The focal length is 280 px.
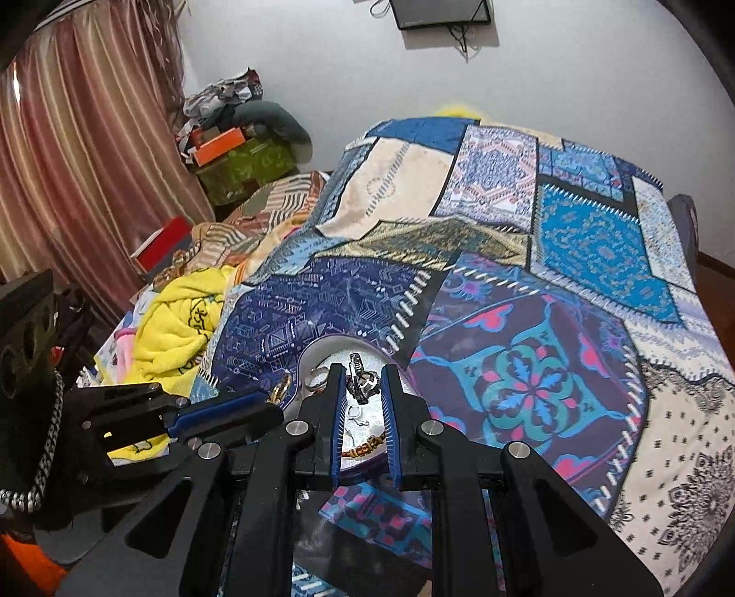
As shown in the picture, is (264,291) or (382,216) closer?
(264,291)

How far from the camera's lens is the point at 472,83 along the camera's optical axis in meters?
0.878

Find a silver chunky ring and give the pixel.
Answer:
(361,379)

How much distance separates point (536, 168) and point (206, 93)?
1.676 metres

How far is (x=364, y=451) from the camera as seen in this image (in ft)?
0.500

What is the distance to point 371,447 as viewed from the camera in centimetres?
15.4

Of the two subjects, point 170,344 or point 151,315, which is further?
point 151,315

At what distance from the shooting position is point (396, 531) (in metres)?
0.134

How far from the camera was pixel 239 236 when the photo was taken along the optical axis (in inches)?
32.99

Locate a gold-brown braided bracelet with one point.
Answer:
[362,447]

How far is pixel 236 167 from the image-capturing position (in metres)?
1.268

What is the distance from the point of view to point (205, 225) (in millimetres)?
913

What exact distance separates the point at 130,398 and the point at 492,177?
58.2 cm

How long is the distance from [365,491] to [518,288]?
197mm

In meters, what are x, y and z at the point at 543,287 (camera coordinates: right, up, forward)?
(0.167, 0.015, 0.217)

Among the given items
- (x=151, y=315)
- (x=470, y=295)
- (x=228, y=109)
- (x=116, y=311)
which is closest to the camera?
(x=470, y=295)

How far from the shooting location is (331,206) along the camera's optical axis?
1.582 feet

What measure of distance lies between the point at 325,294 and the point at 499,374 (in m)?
0.158

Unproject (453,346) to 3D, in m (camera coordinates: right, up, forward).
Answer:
(0.069, -0.031, 0.196)
